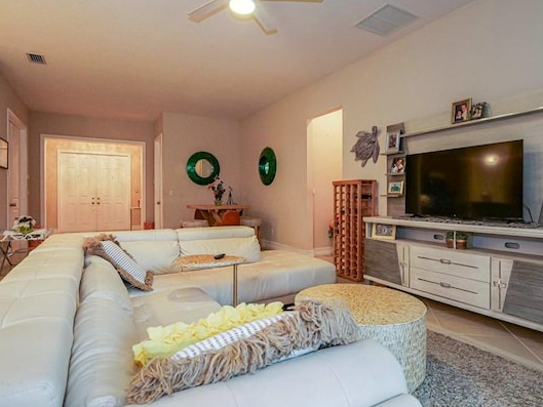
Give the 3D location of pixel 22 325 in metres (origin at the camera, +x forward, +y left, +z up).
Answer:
(0.87, 0.63, -0.31)

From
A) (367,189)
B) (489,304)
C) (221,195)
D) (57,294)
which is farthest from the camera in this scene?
(221,195)

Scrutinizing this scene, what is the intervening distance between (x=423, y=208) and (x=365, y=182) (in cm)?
84

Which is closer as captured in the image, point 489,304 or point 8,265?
point 489,304

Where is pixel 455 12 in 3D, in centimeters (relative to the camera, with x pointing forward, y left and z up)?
(304, -174, 181)

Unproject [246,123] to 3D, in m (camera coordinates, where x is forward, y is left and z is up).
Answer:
(7.20, 0.52, 1.74)

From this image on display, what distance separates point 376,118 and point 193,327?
12.0 ft

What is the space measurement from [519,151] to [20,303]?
3085 mm

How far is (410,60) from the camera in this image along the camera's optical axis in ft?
11.6

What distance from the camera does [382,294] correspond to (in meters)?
2.07

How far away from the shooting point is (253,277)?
8.76ft

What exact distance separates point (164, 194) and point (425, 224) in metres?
5.27

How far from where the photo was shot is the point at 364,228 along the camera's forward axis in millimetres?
3889

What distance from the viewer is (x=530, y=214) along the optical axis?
2509mm

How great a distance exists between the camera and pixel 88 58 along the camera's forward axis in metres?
4.19

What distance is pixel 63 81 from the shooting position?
16.5ft

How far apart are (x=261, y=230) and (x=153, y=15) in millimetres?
4282

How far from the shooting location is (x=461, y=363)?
198 cm

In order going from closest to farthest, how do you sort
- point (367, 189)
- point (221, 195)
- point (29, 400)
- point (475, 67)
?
point (29, 400), point (475, 67), point (367, 189), point (221, 195)

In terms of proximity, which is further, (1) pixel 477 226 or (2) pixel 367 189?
(2) pixel 367 189

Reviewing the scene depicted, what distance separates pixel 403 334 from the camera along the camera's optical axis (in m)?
1.63

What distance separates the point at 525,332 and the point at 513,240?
704mm

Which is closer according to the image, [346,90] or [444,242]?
[444,242]
